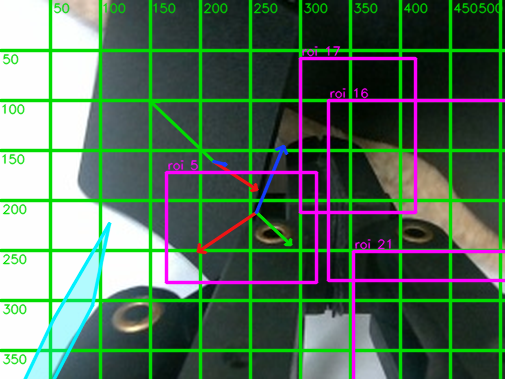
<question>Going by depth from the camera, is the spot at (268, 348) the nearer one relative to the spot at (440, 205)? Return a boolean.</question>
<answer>True</answer>
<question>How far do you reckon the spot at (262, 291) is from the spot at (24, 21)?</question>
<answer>5.1 in</answer>
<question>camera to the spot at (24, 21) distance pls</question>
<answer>5.6 in</answer>
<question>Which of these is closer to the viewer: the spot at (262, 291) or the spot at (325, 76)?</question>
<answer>The spot at (262, 291)</answer>
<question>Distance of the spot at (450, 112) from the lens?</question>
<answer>5.7 in</answer>
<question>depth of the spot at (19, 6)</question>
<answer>5.6 in</answer>
